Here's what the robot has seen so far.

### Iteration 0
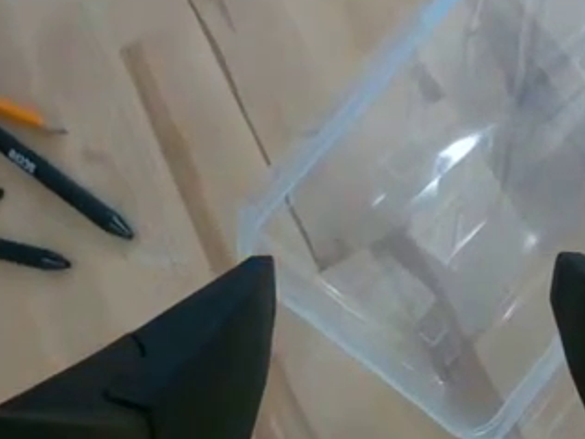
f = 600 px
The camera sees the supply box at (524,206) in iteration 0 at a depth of 9.9 inches.

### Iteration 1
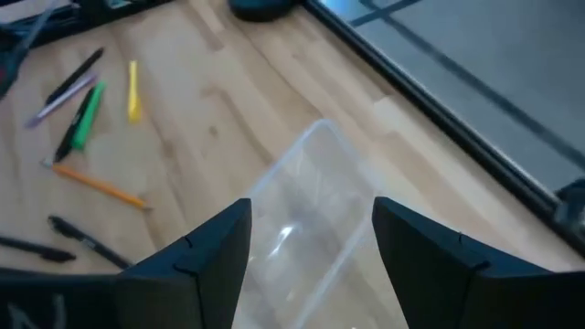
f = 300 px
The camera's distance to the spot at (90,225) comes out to 14.5 inches.

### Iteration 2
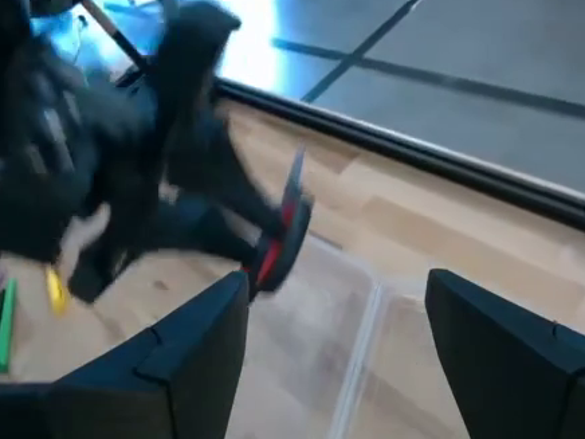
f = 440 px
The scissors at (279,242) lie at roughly 9.5 inches from the camera.
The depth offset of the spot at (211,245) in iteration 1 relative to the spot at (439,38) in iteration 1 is -75.6 inches.

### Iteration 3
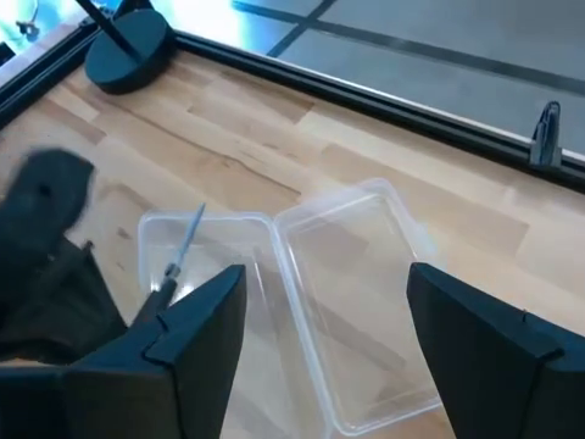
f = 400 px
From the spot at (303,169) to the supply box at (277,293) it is 5.9 inches.
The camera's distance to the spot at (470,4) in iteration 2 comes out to 93.9 inches.
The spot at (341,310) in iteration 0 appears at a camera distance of 10.4 inches.
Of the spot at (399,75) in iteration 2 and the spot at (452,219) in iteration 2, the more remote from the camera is the spot at (399,75) in iteration 2.
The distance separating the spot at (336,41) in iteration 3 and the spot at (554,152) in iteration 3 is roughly 77.8 inches.
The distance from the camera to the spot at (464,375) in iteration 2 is 3.4 inches.
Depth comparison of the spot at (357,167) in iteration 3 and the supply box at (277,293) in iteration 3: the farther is the spot at (357,167) in iteration 3.
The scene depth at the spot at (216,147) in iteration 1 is 16.7 inches.
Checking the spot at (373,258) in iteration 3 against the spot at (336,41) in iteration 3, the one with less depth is the spot at (373,258) in iteration 3.
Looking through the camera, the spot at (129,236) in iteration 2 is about 9.5 inches away.
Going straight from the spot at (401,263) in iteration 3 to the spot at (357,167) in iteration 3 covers 4.9 inches.
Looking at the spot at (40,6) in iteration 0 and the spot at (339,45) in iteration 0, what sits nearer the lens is the spot at (339,45) in iteration 0.
